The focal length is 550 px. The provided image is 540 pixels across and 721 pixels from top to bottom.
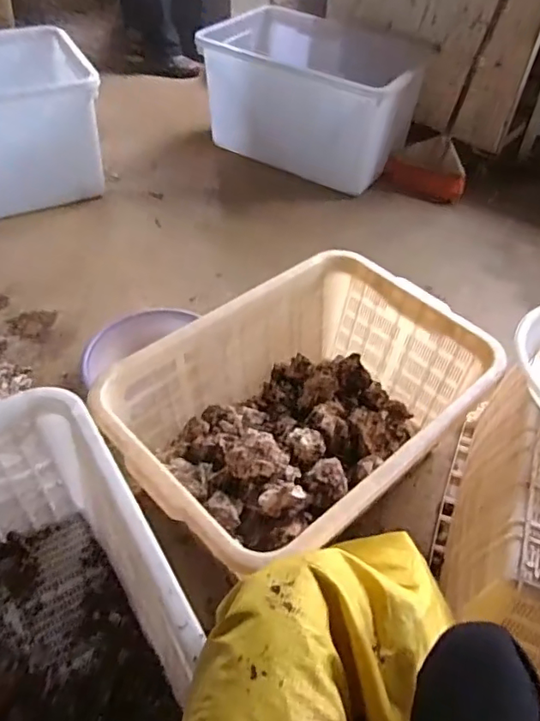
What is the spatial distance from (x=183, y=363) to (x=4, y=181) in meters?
0.960

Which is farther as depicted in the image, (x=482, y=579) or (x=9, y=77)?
(x=9, y=77)

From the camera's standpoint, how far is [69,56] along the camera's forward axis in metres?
1.708

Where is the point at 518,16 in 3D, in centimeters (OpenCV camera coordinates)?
(69.9, -96.3, 155.8)

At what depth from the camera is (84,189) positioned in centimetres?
171.6

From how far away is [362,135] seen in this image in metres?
1.674

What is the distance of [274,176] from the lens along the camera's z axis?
6.283 ft

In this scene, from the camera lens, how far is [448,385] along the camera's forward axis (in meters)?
1.083

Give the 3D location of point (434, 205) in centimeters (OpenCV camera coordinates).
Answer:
(56.6, -53.1, 189.6)

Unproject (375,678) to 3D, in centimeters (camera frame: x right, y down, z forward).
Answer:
(11.3, 33.9, 57.7)

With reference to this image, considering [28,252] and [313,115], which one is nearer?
[28,252]

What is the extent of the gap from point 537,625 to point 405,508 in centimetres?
40.3

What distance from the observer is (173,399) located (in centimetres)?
105.2

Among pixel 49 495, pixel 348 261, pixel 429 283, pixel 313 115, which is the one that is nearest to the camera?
pixel 49 495

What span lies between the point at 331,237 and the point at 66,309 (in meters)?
0.770

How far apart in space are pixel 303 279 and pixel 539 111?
4.373 feet

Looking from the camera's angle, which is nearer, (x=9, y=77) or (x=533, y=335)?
(x=533, y=335)

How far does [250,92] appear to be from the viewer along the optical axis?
1824 mm

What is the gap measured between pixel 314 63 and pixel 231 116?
343mm

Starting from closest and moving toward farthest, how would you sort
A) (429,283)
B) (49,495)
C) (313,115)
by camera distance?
1. (49,495)
2. (429,283)
3. (313,115)

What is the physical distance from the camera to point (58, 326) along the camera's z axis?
135.9cm

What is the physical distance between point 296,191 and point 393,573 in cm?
140.2

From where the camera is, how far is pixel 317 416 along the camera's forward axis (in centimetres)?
103.9
